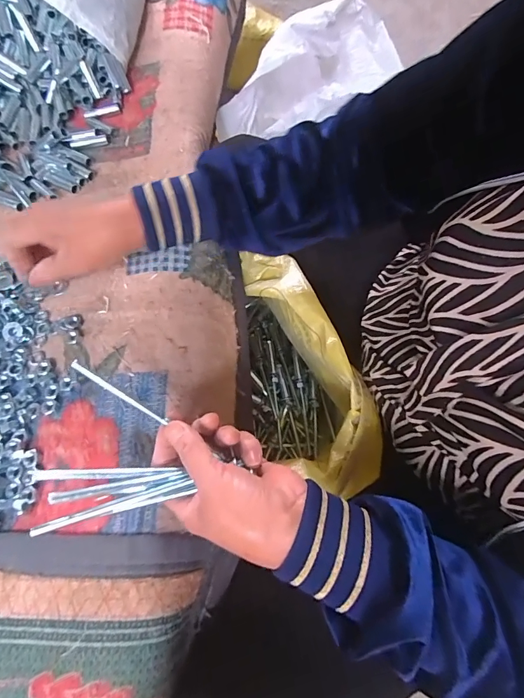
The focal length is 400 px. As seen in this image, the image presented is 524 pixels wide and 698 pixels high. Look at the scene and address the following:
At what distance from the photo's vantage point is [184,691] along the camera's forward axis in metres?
0.338

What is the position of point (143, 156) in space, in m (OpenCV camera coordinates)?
(-0.138, -0.225, 0.442)

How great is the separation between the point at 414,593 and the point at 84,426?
27.6 cm

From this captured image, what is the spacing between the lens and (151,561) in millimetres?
311

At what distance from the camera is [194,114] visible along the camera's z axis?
0.461 meters

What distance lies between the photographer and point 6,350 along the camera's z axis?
0.374 meters

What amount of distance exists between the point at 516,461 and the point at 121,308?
336mm

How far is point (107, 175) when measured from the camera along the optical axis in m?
0.443

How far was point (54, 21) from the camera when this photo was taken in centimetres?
46.4

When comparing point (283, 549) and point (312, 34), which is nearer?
point (283, 549)

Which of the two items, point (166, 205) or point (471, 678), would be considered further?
point (166, 205)

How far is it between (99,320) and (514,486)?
14.02 inches

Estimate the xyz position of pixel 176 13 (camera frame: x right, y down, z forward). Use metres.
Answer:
(-0.123, -0.484, 0.528)

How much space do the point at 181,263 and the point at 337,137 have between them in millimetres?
189

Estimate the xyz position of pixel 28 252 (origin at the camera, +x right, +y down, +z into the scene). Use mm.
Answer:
(-202, -85, 340)

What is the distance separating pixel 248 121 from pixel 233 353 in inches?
16.64

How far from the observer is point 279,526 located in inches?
10.09

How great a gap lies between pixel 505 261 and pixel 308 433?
14.16 inches

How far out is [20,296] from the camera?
39.6cm

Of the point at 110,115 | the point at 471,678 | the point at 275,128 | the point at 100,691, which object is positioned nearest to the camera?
the point at 471,678

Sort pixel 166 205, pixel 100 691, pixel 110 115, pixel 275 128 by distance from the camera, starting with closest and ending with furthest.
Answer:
pixel 100 691
pixel 166 205
pixel 110 115
pixel 275 128

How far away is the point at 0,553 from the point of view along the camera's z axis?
1.058ft

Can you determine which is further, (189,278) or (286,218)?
(189,278)
